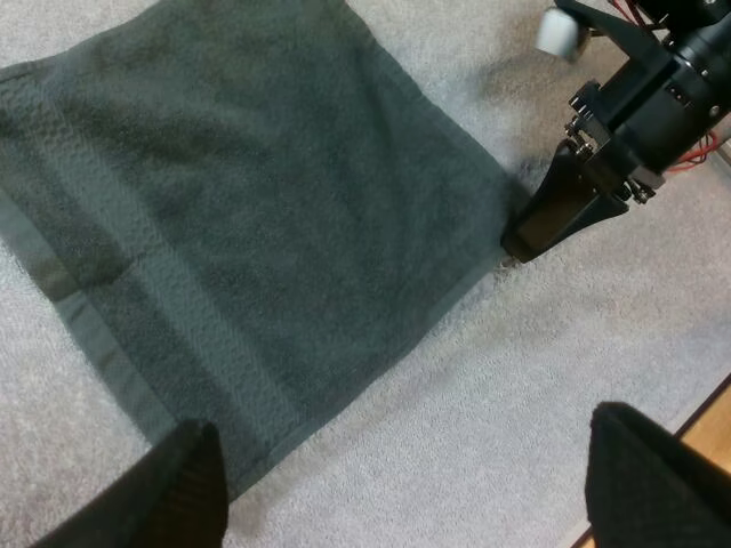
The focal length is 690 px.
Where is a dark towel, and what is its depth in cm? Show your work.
Position in the image: (247, 214)
Endpoints: (103, 34), (382, 372)
Apparent size = sqrt((382 - 103)**2 + (372 - 34)**2) = 438 px
True size ~ 28.2 cm
Depth = focal length * true size / apparent size = 690 * 28.2 / 438 = 44.4 cm
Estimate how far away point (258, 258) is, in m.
0.427
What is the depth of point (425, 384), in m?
0.428
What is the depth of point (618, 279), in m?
0.490
